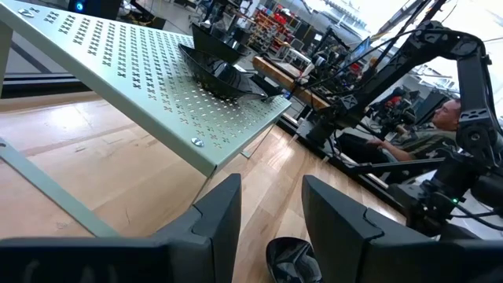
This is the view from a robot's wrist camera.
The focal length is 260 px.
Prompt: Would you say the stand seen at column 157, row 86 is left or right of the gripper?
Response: That's left.

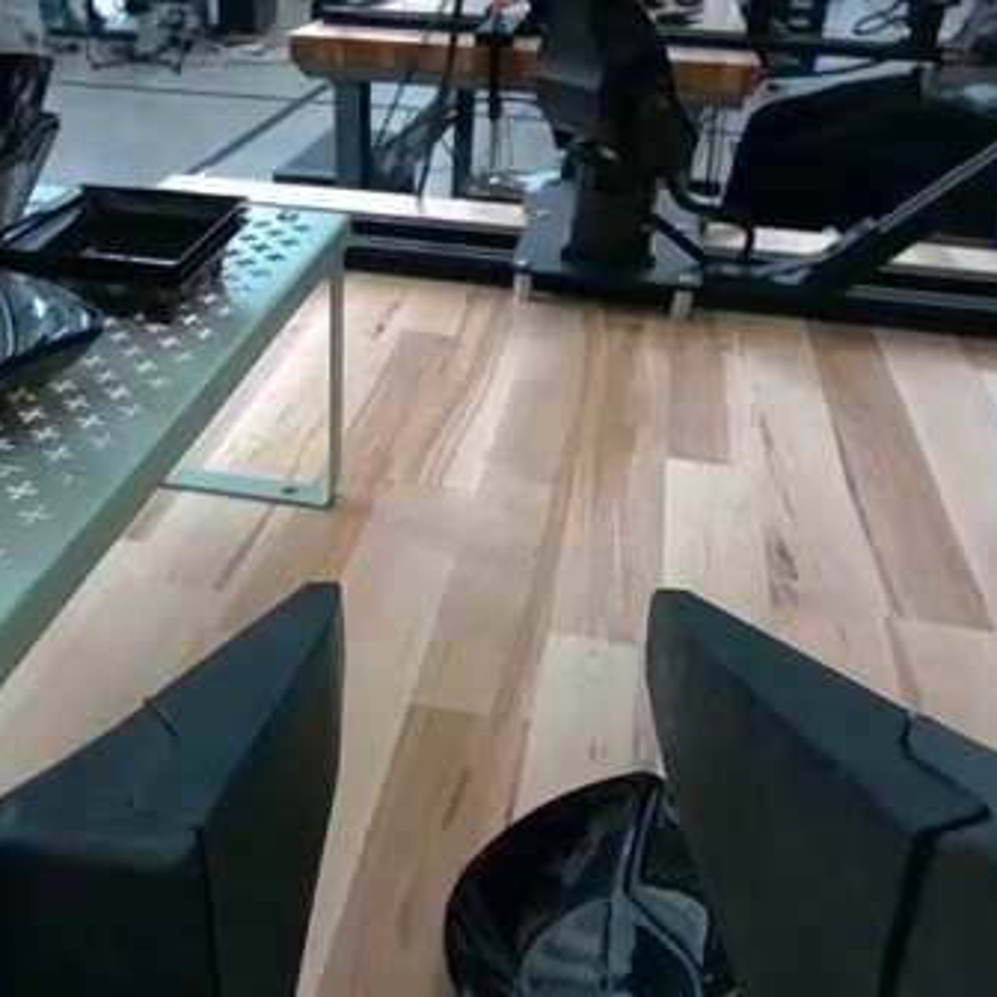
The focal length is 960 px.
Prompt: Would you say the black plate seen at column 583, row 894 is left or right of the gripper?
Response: That's right.

